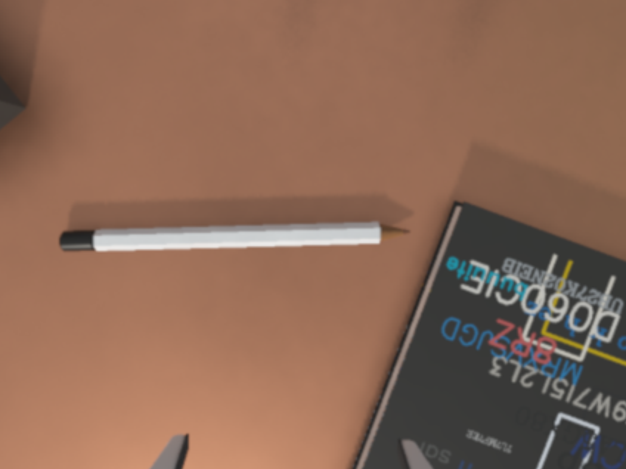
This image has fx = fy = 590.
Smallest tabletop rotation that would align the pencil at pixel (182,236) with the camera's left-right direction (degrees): 1
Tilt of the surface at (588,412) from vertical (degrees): 90
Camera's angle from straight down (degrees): 5
